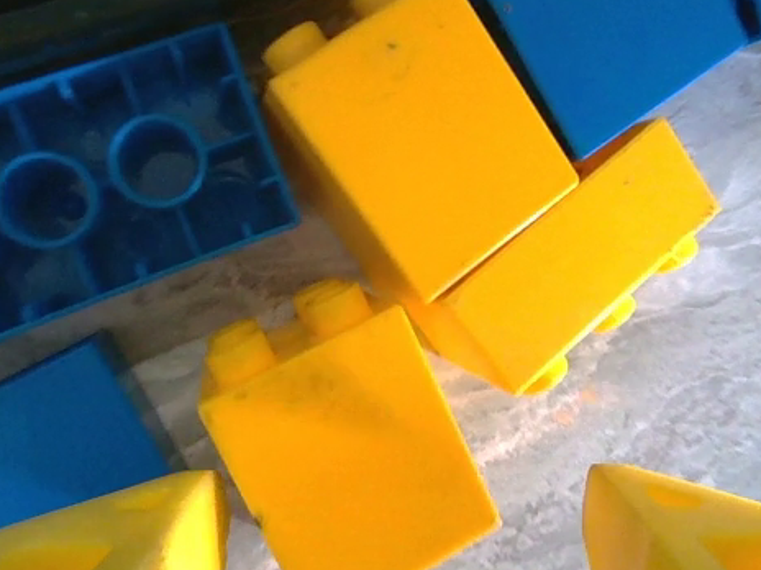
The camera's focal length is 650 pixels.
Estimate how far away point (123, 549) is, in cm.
6.7
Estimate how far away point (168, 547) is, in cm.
7.2
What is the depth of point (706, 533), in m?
0.069
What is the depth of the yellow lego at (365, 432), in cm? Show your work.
Physical size ≈ 3.2 cm
Endpoints: (244, 497), (440, 393)
Size in pixels = √((440 - 244)² + (497 - 393)²) = 222 px
Depth = focal length · physical size / size in pixels = 650 · 3.2 / 222 = 9.4 cm
